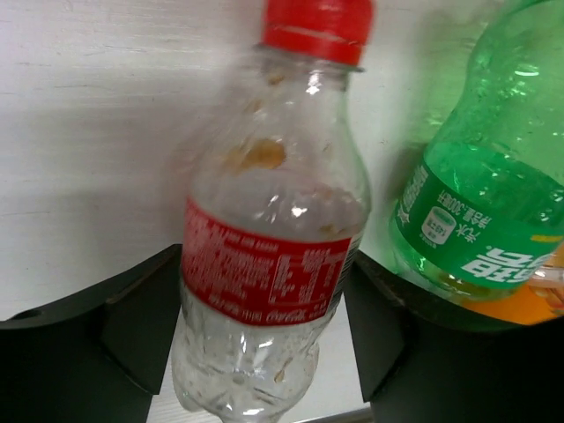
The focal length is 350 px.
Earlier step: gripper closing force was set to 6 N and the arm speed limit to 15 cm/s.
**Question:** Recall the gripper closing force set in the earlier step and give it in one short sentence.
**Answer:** The gripper closing force was set to 6 N.

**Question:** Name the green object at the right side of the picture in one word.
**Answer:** Bottle

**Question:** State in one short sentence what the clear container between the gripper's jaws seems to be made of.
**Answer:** It seems to be made of clear plastic.

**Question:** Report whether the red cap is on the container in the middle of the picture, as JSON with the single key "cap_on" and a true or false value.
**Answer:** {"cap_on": true}

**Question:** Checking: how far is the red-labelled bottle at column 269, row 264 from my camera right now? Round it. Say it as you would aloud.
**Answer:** Ten centimetres

